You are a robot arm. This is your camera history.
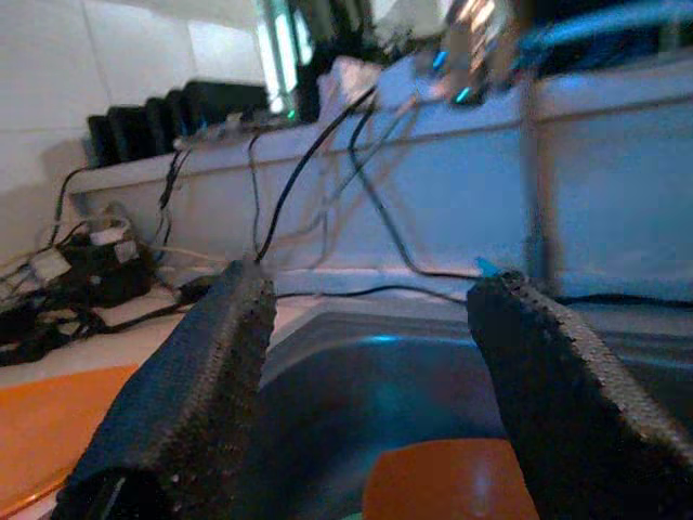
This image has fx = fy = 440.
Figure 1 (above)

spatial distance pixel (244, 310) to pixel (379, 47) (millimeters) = 564
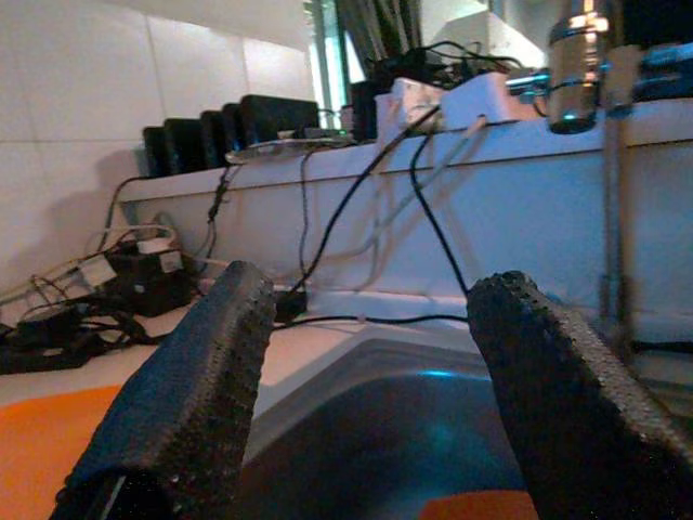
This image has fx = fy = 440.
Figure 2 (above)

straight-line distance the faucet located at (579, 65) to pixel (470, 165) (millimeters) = 251
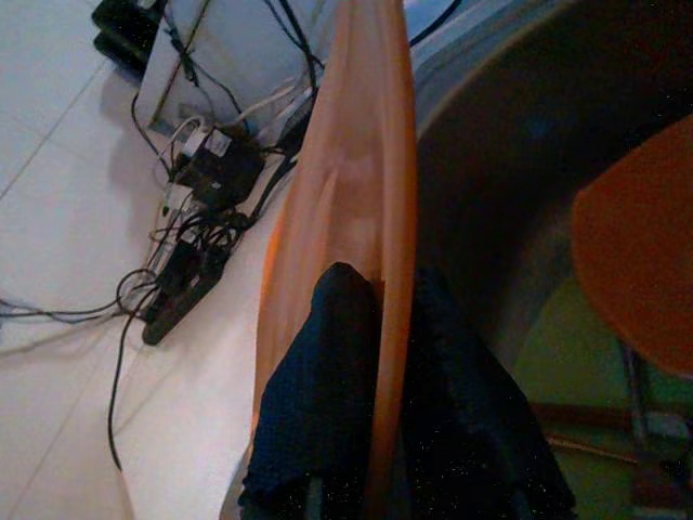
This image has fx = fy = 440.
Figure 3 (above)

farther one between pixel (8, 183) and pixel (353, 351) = pixel (8, 183)
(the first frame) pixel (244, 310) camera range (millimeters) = 80
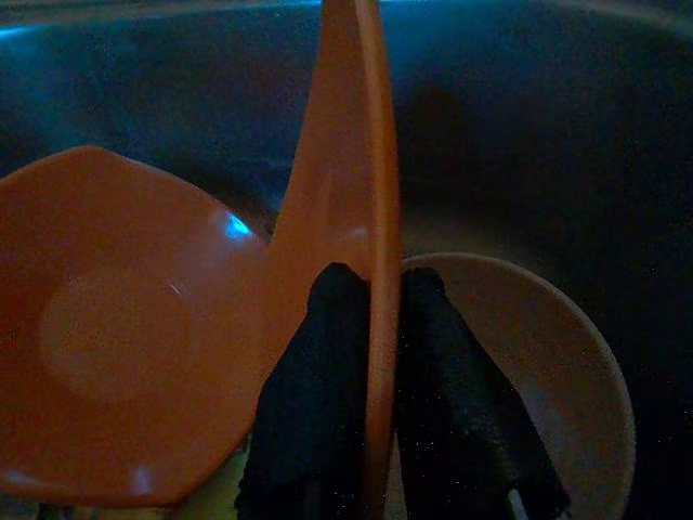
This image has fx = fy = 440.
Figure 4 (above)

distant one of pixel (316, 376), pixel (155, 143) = pixel (155, 143)
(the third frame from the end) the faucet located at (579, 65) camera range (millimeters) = 229
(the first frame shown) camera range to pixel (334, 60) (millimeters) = 566
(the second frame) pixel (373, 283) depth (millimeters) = 606
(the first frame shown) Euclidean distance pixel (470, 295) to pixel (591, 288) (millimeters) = 413
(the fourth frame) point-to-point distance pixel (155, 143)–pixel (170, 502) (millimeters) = 307
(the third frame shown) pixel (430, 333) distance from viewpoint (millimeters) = 68
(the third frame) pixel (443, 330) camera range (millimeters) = 67
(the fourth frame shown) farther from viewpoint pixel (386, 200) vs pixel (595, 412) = pixel (595, 412)
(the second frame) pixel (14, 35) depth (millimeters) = 776
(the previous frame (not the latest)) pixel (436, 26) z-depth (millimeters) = 442
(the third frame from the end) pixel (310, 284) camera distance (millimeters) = 674
